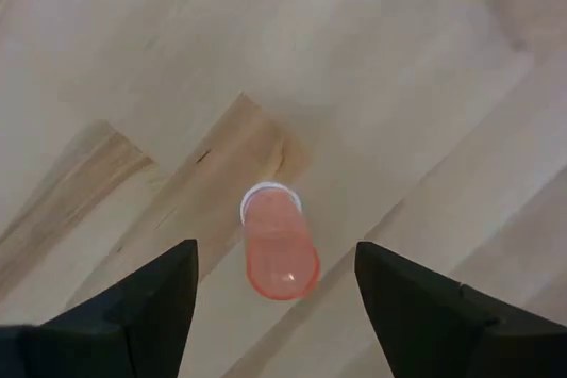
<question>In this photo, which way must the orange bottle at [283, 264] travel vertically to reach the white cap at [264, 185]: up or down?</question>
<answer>Up</answer>
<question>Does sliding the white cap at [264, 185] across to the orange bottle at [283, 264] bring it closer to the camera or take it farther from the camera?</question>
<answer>Closer</answer>
